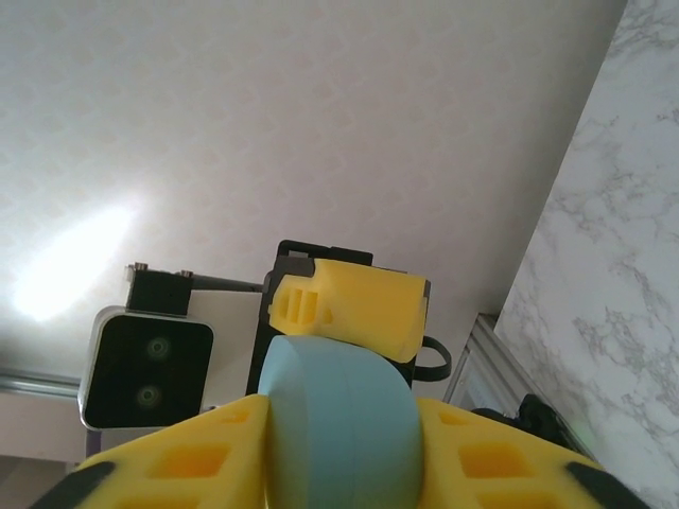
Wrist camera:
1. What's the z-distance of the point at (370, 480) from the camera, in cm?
6.9
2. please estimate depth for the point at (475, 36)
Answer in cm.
62.1
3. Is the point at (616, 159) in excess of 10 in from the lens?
yes
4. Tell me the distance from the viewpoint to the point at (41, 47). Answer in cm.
56.5
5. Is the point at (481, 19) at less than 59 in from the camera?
yes
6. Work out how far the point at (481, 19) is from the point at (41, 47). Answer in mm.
620
